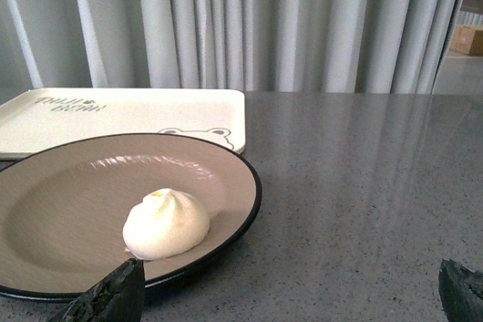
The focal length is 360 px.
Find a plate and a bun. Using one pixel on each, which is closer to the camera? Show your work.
Plate: pixel (43, 229), depth ≈ 28.3 cm
Bun: pixel (168, 225), depth ≈ 23.0 cm
Compare the depths: 23.0 < 28.3
Closer to the camera: bun
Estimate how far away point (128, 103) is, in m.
0.62
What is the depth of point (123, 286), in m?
0.09
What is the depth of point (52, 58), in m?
0.69
